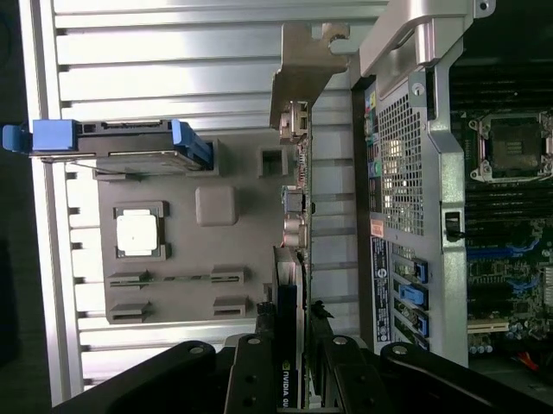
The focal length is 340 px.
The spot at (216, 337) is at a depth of 15.5 inches.
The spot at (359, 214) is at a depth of 14.9 inches.
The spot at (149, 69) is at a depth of 15.1 inches.
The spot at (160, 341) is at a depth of 15.5 inches.
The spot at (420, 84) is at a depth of 9.3 inches.
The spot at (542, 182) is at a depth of 14.9 inches.
